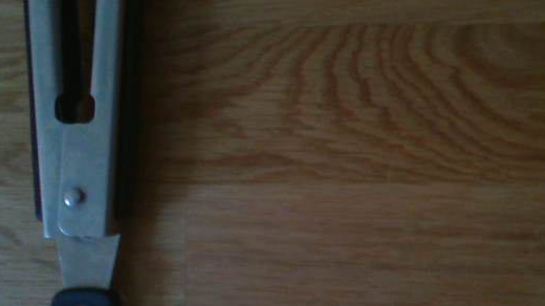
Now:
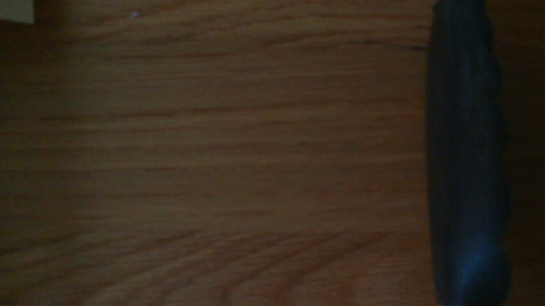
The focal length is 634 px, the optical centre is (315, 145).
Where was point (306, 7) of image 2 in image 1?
out of view
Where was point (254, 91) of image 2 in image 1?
out of view
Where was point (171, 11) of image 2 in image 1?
out of view
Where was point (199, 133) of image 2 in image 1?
out of view
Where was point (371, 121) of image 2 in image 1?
out of view
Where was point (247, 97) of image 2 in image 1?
out of view
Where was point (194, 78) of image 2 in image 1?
out of view
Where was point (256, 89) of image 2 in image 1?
out of view
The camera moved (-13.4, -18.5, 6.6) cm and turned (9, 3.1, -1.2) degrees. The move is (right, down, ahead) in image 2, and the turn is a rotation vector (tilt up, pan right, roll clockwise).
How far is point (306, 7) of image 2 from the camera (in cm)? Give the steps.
Match in image 1: out of view, so can't triangulate
Depth by eye ≈ 17.0 cm
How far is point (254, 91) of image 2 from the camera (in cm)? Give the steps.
Match in image 1: out of view, so can't triangulate
Depth by eye ≈ 16.5 cm
